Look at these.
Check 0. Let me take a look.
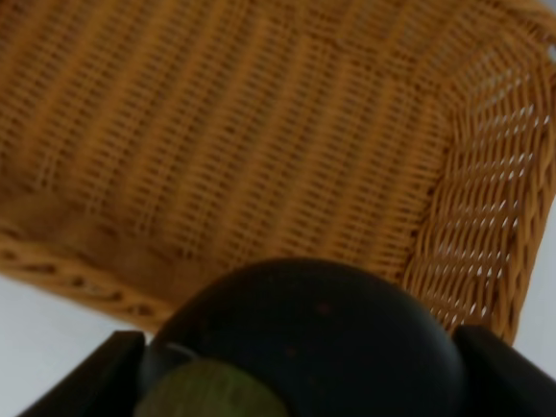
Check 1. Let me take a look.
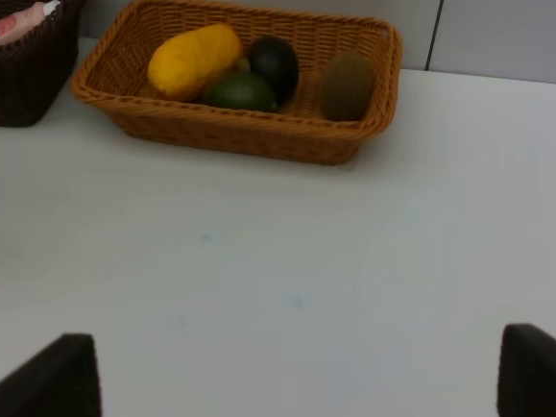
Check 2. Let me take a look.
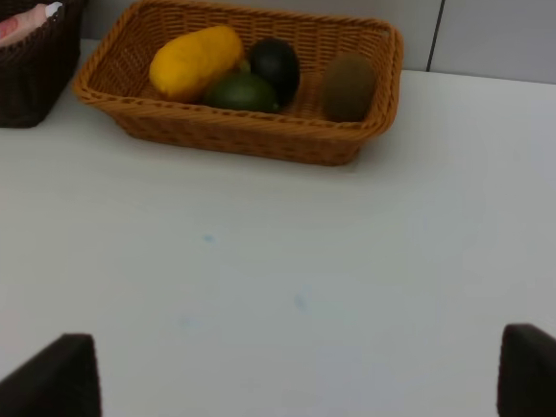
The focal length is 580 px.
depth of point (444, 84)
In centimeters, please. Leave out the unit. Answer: 65
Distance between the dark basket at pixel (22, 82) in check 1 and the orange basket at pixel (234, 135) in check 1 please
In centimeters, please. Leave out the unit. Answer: 21
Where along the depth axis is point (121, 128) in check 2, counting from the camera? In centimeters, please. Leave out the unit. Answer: 59
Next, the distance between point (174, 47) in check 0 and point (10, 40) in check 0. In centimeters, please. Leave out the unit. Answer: 8
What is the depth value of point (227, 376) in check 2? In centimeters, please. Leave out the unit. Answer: 40
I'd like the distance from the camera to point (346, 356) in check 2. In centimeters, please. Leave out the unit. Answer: 41
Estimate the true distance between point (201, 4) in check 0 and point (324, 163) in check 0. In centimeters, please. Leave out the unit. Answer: 11
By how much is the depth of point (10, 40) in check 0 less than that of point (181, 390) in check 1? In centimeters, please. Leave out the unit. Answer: 10
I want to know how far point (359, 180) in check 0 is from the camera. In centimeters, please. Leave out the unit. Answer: 33
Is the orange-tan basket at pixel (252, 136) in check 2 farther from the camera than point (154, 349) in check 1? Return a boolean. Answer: true
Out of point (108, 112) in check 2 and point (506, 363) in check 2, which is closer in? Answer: point (506, 363) in check 2
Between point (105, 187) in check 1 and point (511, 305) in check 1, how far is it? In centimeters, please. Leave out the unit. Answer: 36
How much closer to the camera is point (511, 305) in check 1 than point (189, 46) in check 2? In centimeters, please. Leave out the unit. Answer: 13
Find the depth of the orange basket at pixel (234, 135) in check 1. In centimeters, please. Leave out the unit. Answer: 54
